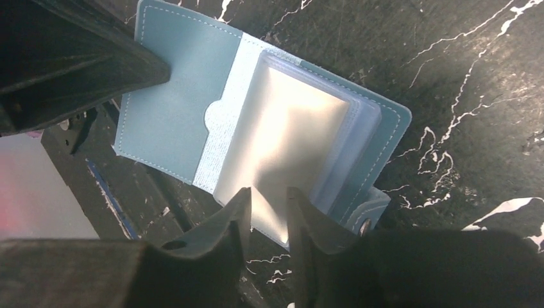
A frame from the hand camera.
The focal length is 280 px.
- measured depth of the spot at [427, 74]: 12 cm
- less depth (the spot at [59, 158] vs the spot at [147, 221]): the spot at [147, 221]
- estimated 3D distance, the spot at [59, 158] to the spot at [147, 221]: 14 cm
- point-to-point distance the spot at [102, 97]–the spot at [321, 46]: 11 cm
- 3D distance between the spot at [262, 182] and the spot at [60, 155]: 27 cm
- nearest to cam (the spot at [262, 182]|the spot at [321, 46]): the spot at [321, 46]
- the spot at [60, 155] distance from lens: 30 cm
